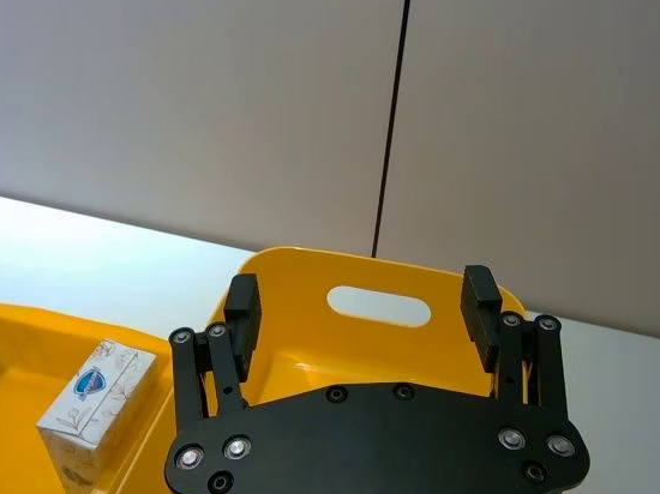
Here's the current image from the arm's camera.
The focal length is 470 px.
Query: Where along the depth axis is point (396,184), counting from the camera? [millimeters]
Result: Approximately 416 mm.
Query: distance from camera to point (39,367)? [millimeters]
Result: Approximately 375 mm.
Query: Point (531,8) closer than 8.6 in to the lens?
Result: No.
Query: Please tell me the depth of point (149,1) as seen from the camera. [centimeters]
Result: Approximately 37.9 cm.
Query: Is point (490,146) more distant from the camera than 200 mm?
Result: Yes.
